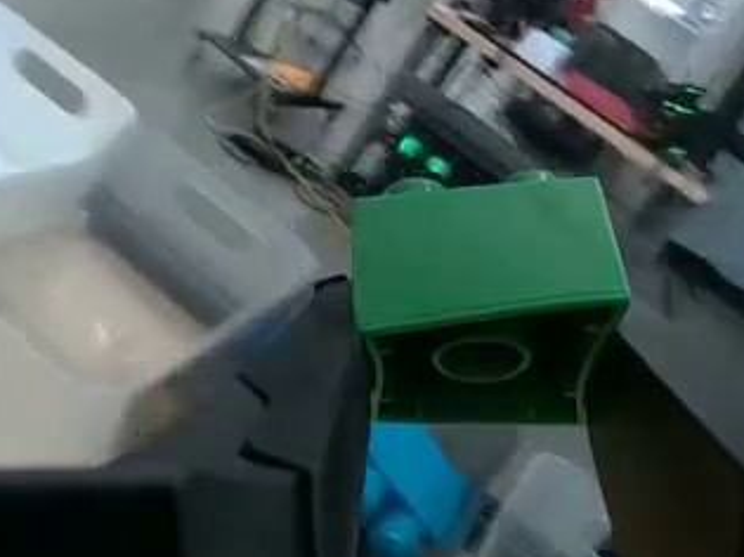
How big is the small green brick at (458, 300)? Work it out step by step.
True size ~ 3.1 cm
Edge pixels: (355, 300), (627, 300)
Apparent size = 627 - 355 = 272 px
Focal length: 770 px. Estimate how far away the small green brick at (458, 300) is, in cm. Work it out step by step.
Depth = focal length * true size / apparent size = 770 * 3.1 / 272 = 8.8 cm
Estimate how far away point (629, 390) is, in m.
0.084
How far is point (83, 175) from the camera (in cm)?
43.7
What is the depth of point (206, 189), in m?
0.455
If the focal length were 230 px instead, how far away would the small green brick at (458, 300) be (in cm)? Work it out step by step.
Depth = focal length * true size / apparent size = 230 * 3.1 / 272 = 2.6 cm
